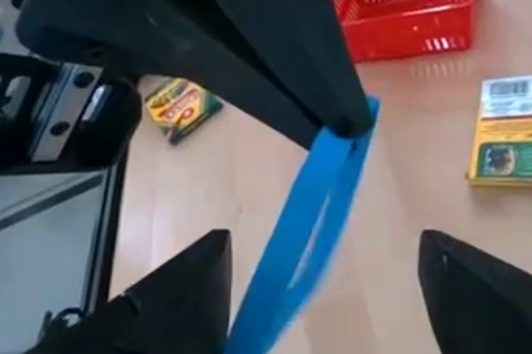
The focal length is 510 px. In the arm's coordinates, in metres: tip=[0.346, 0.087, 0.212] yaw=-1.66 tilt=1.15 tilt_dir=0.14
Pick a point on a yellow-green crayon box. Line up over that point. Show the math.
Yellow-green crayon box: pixel (529, 117)
Going straight down, the gripper lands at: (333, 253)
Offset right in the image ≈ 0.080 m
Offset up in the image ≈ 0.216 m
Image right, in the arm's axes = (cos(yaw), sin(yaw)) = (cos(-1.66), sin(-1.66)) = (-0.089, -0.996)
Image up, in the arm's axes = (-sin(yaw), cos(yaw)) = (0.996, -0.089)
Move = offset right × image right + offset up × image up = 0.080 × (-0.089, -0.996) + 0.216 × (0.996, -0.089) = (0.208, -0.099) m
Goal = tip + move = (0.346, 0.087) + (0.208, -0.099) = (0.554, -0.012) m
Length of the move = √(0.208² + (-0.099)²) = 0.230 m
Lined up already (within 0.02 m)? 0.230 ≥ 0.02, so no
